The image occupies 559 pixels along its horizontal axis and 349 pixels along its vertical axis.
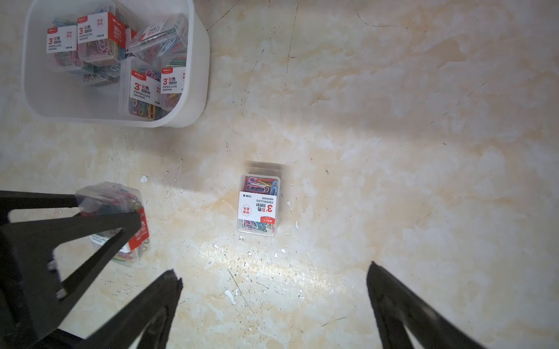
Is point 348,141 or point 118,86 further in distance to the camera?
point 118,86

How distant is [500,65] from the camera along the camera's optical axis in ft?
0.72

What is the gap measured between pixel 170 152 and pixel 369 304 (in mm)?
329

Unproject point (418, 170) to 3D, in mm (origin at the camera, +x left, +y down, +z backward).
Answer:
(-173, 2, -233)

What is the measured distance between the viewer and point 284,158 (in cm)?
26.1

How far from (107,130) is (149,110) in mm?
108

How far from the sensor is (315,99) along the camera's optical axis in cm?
25.5

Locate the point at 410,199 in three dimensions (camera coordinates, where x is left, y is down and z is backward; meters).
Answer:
(-0.165, 0.035, -0.234)

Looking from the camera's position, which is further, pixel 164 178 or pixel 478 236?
pixel 164 178

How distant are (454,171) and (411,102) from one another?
90mm

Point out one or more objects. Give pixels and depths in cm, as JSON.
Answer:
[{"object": "storage box", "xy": [201, 60], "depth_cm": 24.3}]

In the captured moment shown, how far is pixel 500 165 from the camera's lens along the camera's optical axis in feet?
0.72

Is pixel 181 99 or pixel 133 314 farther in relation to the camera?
pixel 181 99

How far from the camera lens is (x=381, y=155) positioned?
0.24 meters

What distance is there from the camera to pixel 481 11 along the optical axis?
8.79 inches

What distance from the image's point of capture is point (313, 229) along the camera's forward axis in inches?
9.98

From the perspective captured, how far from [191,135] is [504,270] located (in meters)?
0.41

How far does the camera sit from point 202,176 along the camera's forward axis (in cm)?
28.1
